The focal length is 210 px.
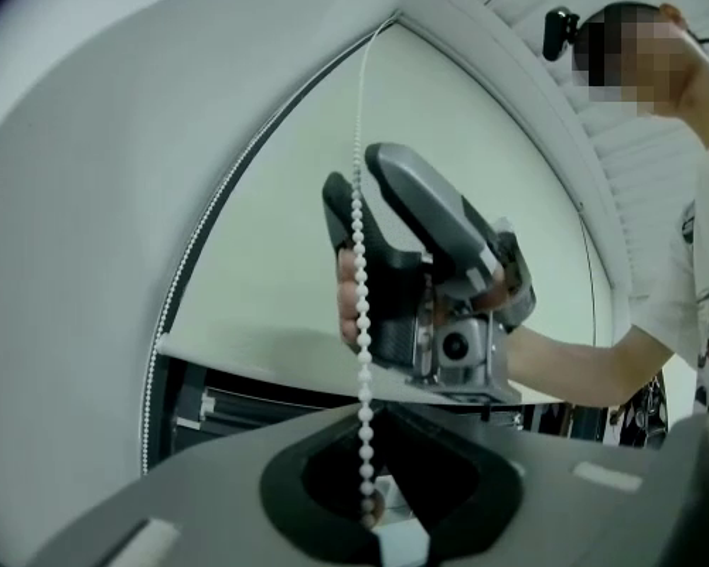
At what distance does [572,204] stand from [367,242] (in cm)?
173.9

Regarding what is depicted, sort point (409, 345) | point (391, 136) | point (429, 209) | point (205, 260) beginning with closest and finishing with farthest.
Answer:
point (429, 209), point (409, 345), point (205, 260), point (391, 136)

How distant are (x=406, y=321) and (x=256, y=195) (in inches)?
9.73

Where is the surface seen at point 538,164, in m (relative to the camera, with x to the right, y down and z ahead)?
(0.898, -0.631, 0.772)

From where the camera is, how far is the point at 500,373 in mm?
102

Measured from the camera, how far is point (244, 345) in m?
0.221

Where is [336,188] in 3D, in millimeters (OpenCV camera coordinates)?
(-11, -52, 113)

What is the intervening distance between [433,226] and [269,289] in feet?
0.657

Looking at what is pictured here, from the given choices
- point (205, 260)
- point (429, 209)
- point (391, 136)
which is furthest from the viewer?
point (391, 136)

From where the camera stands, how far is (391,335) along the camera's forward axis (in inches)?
5.18

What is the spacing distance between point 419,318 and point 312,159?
0.943 ft

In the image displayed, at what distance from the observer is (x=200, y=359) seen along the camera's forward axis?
0.202 metres

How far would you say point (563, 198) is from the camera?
86.7 cm

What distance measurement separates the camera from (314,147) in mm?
308

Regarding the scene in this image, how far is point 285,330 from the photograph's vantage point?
239 millimetres

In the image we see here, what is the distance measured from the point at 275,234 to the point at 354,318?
182 millimetres

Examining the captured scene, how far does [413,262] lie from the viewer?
6.06 inches

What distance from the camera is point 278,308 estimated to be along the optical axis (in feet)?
0.789

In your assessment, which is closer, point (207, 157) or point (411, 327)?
point (411, 327)

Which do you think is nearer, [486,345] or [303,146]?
[486,345]

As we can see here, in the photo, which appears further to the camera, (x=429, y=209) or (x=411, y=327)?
(x=411, y=327)

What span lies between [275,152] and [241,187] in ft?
0.253

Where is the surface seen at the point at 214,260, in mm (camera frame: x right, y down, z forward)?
(-161, -27, 229)
